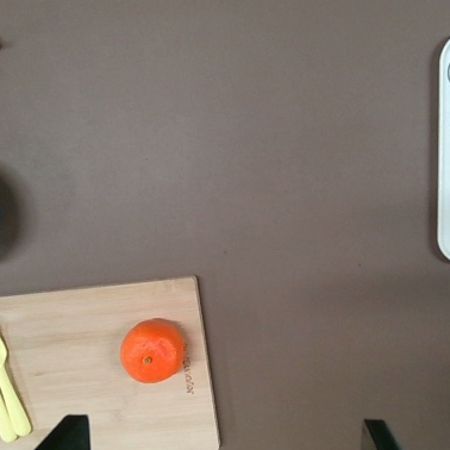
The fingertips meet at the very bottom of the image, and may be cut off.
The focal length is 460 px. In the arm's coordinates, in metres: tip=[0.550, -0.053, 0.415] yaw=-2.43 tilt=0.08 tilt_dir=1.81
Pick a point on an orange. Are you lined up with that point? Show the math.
Orange: pixel (152, 345)
Spot straight below the gripper: (260, 267)
Gap right in the picture ≈ -0.122 m
Gap up in the picture ≈ -0.079 m
Picture right, in the arm's axes = (cos(yaw), sin(yaw)) = (cos(-2.43), sin(-2.43)) = (-0.757, -0.653)
Picture up, in the arm's axes = (-sin(yaw), cos(yaw)) = (0.653, -0.757)
Move = gap right · picture right + gap up · picture up = -0.122 · (-0.757, -0.653) + (-0.079) · (0.653, -0.757) = (0.041, 0.139) m
Target = tip + move = (0.550, -0.053) + (0.041, 0.139) = (0.591, 0.086) m
Length of the move = √(0.041² + 0.139²) = 0.145 m
Lined up (within 0.02 m)? 0.145 ≥ 0.02, so no
